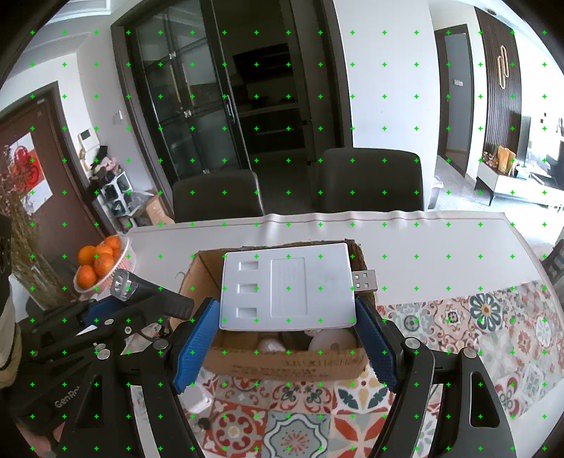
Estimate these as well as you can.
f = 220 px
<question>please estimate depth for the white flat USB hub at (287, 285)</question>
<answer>11.6 centimetres.</answer>
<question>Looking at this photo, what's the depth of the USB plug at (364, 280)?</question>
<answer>11.5 centimetres.</answer>
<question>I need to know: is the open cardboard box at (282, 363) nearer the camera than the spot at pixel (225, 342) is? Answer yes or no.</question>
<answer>Yes.</answer>
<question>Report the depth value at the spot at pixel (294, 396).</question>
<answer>26.5 centimetres.</answer>
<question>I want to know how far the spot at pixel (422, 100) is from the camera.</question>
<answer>90.7 centimetres.</answer>
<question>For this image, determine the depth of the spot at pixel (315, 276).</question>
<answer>11.6 centimetres.</answer>
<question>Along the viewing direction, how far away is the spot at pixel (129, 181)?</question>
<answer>157.6 centimetres.</answer>
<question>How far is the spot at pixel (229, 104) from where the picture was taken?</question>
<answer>119.7 centimetres.</answer>
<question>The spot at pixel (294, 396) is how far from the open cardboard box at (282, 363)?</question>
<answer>12.6 centimetres.</answer>
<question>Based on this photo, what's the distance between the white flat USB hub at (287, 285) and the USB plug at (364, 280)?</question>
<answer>4.3 centimetres.</answer>
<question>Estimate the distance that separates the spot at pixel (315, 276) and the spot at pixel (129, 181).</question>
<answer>214.1 centimetres.</answer>
